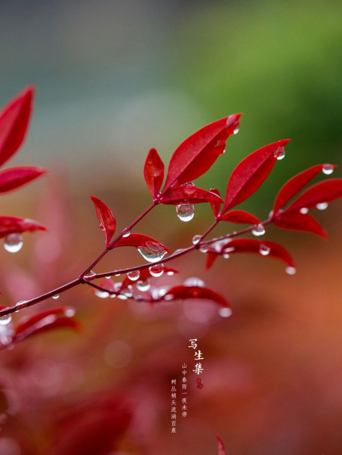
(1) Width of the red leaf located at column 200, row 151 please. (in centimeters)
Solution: 0.9
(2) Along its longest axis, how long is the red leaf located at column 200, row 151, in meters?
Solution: 0.027
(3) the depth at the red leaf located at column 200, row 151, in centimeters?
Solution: 14.0
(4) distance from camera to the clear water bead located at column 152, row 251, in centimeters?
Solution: 15.1
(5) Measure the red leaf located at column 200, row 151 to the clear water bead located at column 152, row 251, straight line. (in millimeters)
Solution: 31
